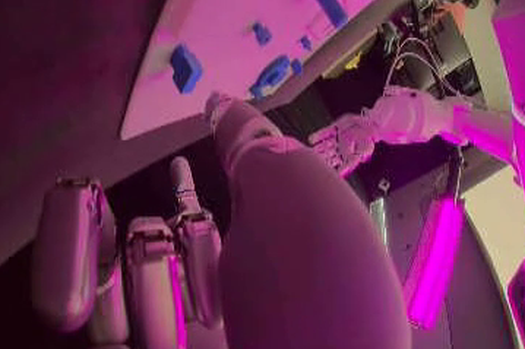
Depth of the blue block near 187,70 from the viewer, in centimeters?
From the viewpoint of this photo, the blue block near 187,70 is 12.9 centimeters away.

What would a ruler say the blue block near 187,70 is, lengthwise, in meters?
Tip to tip, the blue block near 187,70 measures about 0.029 meters.

